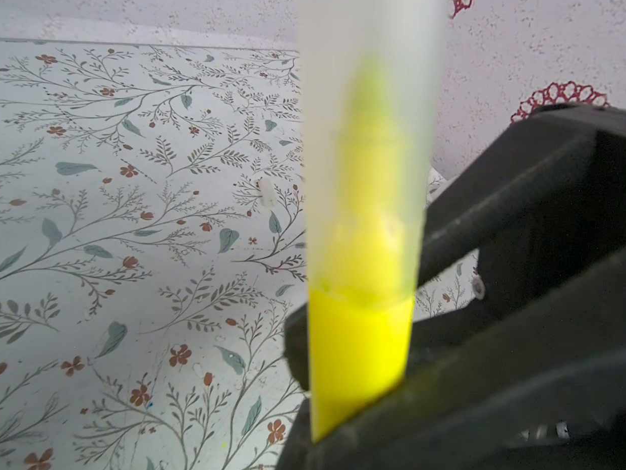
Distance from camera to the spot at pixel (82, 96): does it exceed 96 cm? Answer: no
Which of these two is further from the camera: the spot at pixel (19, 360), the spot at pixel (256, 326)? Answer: spot at pixel (256, 326)
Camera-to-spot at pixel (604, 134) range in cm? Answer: 6.5
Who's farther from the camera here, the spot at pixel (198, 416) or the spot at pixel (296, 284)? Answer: spot at pixel (296, 284)
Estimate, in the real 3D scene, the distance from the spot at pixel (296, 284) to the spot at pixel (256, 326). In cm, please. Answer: 6.3
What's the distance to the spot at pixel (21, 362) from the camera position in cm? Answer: 26.0
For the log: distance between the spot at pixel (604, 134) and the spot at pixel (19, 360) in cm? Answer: 34.0
